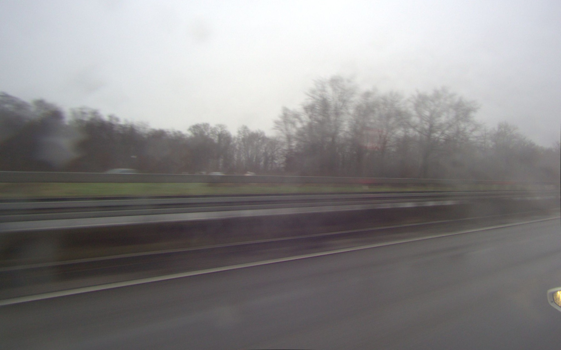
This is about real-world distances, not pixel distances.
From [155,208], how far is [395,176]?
7.81m

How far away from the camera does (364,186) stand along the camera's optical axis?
28.4 meters

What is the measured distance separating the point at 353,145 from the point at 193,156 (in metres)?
5.78

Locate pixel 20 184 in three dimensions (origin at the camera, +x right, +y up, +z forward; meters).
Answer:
(-4.54, -0.12, 4.98)

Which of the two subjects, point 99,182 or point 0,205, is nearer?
point 0,205

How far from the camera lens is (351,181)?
9.76 meters

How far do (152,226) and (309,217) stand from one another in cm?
391

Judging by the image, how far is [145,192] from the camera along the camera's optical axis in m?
6.05

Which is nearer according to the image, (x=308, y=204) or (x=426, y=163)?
(x=308, y=204)

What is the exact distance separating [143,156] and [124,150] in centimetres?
36

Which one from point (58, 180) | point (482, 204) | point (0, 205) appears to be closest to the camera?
point (0, 205)

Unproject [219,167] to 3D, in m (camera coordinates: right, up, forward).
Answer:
(-1.51, 0.23, 6.90)

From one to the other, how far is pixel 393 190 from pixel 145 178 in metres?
8.72

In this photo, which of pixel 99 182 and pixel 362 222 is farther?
pixel 362 222

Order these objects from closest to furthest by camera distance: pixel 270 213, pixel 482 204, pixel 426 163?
pixel 270 213, pixel 482 204, pixel 426 163

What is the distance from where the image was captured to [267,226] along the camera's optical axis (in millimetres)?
7173

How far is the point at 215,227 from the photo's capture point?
6.74m

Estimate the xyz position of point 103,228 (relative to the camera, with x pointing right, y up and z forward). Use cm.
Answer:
(-339, -94, 546)

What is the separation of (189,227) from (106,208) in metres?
1.72

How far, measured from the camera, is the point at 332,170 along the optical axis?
396 inches

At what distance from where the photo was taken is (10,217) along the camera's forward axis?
188 inches

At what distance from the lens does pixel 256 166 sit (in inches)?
289

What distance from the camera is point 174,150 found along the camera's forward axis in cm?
623
